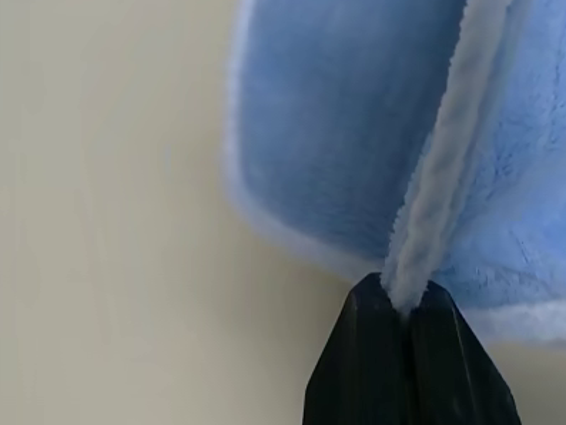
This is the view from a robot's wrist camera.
<question>is the surface at x=337, y=277 nearer to camera compared to the surface at x=509, y=208</question>
<answer>no</answer>
<question>Would you say the surface at x=563, y=133 sits under 0.2 m away from the camera?</question>
<answer>yes</answer>
<question>Pick the farther one: the surface at x=374, y=380 or the surface at x=522, y=121.</question>
<answer>surface at x=522, y=121</answer>
<question>Depth to the surface at x=359, y=330, please. Measure in metres. Digits only.</question>
<answer>0.092</answer>
<question>Could you estimate how far the surface at x=455, y=350 is from the camera? Measure in metres. Digits only.</question>
<answer>0.087</answer>
<question>Compute the norm of the vector from the surface at x=337, y=277 to the surface at x=509, y=208. Measure in metres. Digits only.</question>
<answer>0.078</answer>
<question>Estimate the true distance between the surface at x=359, y=330 and the surface at x=563, y=133. Measure in metres. Digits only.</question>
<answer>0.079</answer>
